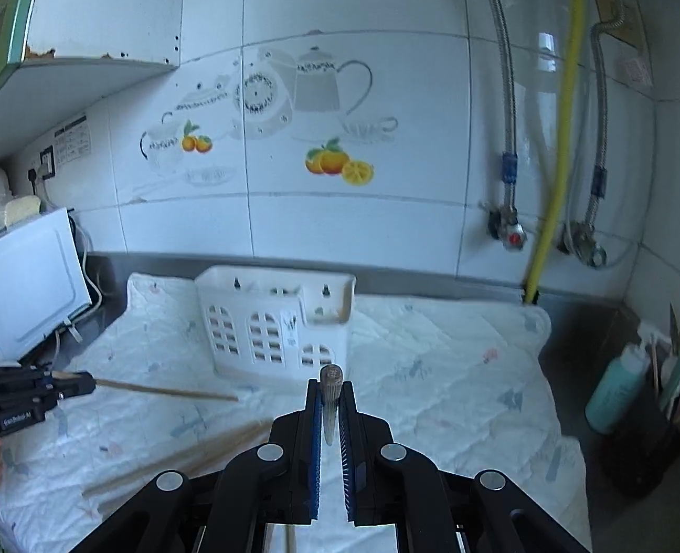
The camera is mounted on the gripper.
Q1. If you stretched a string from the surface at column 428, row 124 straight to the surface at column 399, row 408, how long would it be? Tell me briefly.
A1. ~37 centimetres

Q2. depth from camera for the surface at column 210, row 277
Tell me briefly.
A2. Roughly 41 centimetres.

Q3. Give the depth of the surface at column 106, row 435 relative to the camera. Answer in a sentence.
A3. It's roughly 29 centimetres from the lens.

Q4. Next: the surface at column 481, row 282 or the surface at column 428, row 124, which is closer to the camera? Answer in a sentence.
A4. The surface at column 428, row 124 sits closer.

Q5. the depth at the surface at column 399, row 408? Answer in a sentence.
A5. I'd estimate 37 centimetres.

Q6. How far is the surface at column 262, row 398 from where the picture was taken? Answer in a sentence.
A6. That's 38 centimetres.

